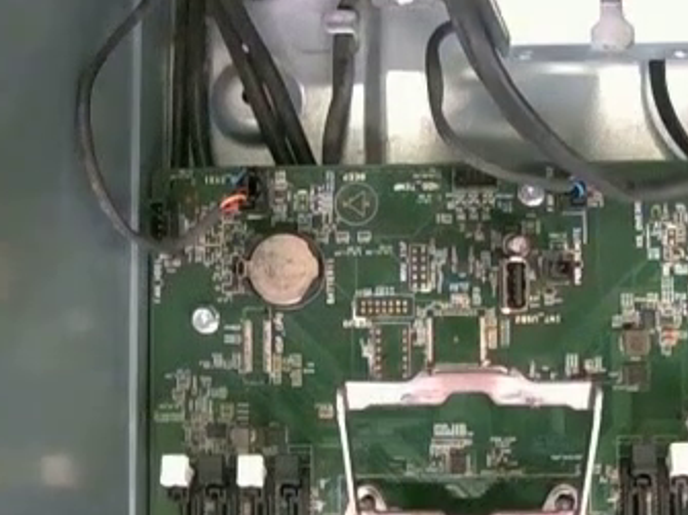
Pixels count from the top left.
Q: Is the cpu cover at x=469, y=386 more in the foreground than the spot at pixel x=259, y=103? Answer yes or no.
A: Yes.
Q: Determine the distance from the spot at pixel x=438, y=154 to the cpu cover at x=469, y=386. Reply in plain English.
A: The vector from the spot at pixel x=438, y=154 to the cpu cover at x=469, y=386 has a length of 8.9 centimetres.
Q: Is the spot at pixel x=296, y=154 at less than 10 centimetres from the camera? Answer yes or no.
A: No.
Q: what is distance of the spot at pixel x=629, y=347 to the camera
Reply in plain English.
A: The estimated depth of the spot at pixel x=629, y=347 from the camera is 22.3 centimetres.
